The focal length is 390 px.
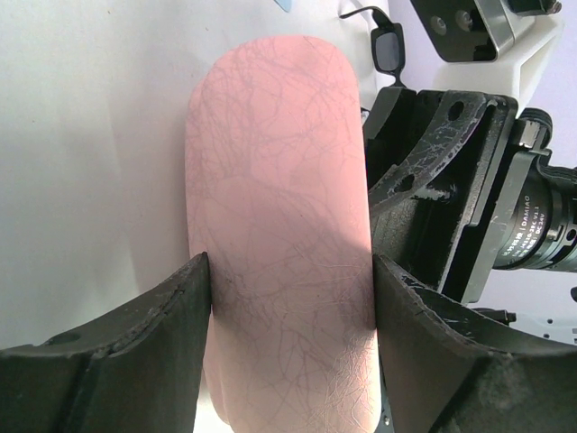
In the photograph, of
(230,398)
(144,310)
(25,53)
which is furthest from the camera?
(230,398)

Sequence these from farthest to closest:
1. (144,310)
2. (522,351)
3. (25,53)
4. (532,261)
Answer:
(532,261) > (25,53) > (144,310) > (522,351)

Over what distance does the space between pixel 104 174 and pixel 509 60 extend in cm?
16.8

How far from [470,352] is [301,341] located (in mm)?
74

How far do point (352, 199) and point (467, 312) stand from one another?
0.057m

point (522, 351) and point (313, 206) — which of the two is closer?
point (522, 351)

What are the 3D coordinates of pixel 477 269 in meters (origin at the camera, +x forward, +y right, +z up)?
(0.159, 0.079, -0.022)

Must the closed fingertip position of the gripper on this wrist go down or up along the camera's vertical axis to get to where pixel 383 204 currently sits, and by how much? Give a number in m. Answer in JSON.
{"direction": "up", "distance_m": 0.023}

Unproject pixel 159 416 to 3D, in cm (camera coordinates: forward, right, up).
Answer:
(9.0, -3.0, -4.6)

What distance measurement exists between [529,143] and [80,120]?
0.162 m

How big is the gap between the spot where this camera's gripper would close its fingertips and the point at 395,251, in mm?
46

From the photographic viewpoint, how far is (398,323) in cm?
10.8

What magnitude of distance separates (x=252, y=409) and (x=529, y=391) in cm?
10.5

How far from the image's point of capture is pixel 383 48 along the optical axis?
53.5 cm

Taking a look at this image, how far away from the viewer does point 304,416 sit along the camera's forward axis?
132 mm

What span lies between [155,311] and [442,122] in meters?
0.123

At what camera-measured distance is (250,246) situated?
0.438 ft

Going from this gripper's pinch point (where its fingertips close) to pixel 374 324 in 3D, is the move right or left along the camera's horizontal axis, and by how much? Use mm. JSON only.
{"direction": "right", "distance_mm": 29}

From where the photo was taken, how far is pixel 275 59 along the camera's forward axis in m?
0.138

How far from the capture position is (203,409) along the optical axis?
17.6 cm

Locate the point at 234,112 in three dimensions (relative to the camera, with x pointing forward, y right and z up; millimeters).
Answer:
(138, -19, 37)

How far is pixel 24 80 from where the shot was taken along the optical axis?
11.9 cm

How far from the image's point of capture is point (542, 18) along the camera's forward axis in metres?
0.157

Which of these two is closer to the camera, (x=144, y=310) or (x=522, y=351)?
(x=522, y=351)

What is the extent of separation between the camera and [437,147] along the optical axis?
14.6 centimetres

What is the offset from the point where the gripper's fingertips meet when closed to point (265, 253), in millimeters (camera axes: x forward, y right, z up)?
(-17, -10, 6)

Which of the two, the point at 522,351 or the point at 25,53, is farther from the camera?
the point at 25,53
